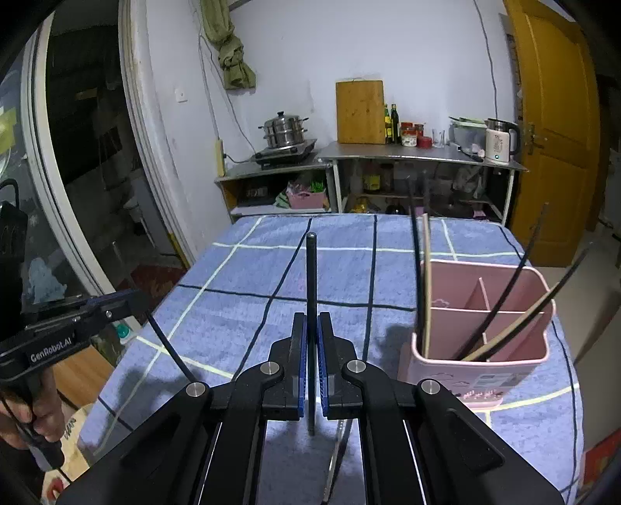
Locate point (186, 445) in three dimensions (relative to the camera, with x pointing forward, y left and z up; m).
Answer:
(0.042, 0.032, -0.048)

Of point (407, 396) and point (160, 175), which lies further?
point (160, 175)

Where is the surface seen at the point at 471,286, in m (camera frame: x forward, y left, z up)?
(0.210, -0.172, -0.026)

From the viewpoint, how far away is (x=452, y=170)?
1.281 meters

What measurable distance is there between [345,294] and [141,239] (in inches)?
121.64

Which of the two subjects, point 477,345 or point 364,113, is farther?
point 364,113

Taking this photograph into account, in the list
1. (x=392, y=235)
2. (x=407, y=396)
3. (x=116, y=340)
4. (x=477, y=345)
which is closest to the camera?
(x=407, y=396)

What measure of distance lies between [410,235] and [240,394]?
0.502 meters

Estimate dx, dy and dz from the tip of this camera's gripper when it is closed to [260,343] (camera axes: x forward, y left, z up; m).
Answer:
(0.205, 0.072, -0.084)

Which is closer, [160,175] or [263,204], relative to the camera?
[160,175]

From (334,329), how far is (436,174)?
1453mm

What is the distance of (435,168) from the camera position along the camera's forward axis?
1.321 meters

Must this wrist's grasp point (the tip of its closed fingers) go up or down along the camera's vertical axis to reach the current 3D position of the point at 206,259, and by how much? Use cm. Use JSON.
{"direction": "up", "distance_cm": 4.2}

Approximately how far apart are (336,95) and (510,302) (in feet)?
5.145

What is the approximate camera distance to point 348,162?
1.390 m

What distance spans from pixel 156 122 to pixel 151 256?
1.588 meters

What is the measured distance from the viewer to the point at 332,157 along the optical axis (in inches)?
44.89

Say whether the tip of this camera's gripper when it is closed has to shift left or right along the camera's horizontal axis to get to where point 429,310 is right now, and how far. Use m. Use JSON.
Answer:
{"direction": "right", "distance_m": 0.098}

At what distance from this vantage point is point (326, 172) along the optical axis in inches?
46.75

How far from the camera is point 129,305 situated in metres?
0.142

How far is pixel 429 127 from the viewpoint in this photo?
1.228 meters

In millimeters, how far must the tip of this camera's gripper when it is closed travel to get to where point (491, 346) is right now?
158

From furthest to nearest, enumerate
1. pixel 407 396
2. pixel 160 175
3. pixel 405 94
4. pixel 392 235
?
pixel 405 94
pixel 160 175
pixel 392 235
pixel 407 396

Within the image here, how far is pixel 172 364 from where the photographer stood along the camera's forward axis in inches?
12.27

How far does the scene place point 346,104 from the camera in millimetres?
1289

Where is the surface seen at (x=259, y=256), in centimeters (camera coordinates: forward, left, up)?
(51.9, 10.8, 1.2)

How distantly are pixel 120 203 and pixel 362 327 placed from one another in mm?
3625
